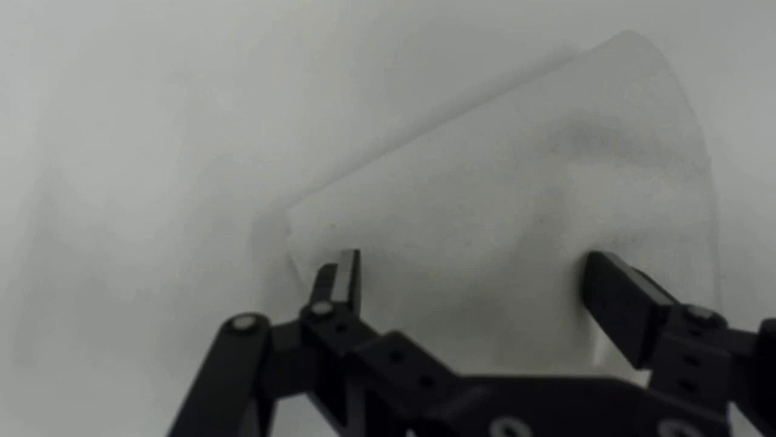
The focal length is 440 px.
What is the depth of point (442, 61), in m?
0.187
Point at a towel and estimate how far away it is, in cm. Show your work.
Pixel: (564, 173)
Edges: (388, 329), (709, 166)
Apparent size = sqrt((709 - 388)^2 + (329 - 166)^2) = 360 px
True size: about 13.2 cm
Distance = focal length * true size / apparent size = 440 * 13.2 / 360 = 16.1 cm
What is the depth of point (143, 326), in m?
0.208
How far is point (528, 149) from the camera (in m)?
0.162
